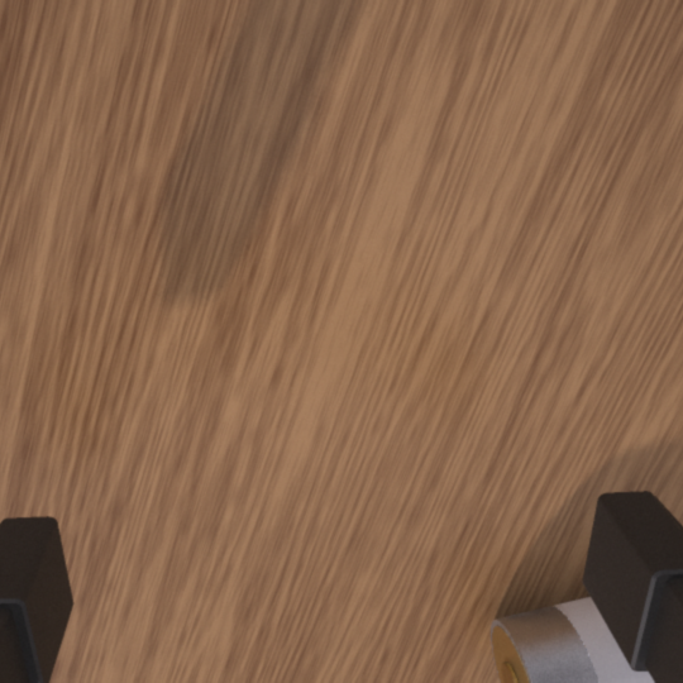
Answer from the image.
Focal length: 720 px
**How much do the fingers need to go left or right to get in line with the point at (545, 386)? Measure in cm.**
5.9 cm to the right.

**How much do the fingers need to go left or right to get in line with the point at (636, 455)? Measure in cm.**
8.7 cm to the right.

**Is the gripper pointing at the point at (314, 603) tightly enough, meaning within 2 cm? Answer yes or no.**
No.

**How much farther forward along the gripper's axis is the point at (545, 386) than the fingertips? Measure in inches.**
1.8 in.

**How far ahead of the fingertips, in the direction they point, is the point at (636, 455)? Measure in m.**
0.046 m.

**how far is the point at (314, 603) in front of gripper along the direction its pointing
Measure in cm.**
3.4 cm.

